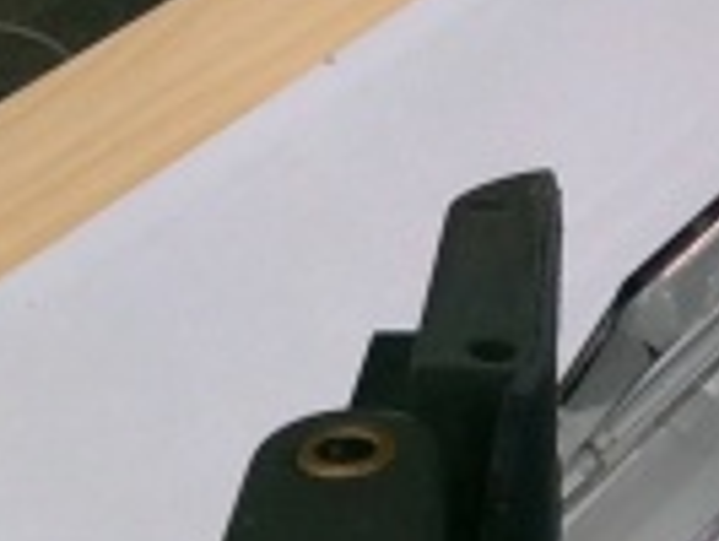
Along the camera's viewing axis, the spot at pixel (597, 305) is 27.8 cm out.
By my estimate, the spot at pixel (478, 430) is 7.7 cm from the camera.
Measured from the camera, the spot at pixel (705, 489) is 23.9 cm away.
Measured from the camera, the farther of the spot at pixel (175, 338) and the spot at pixel (289, 2) is the spot at pixel (289, 2).
The camera's distance to the spot at pixel (575, 45) comes out to 33.9 cm.
Measured from the camera, the spot at pixel (240, 197) is 33.3 cm away.
The actual distance between the spot at pixel (705, 489) and the spot at pixel (597, 305) is close to 5.7 cm.
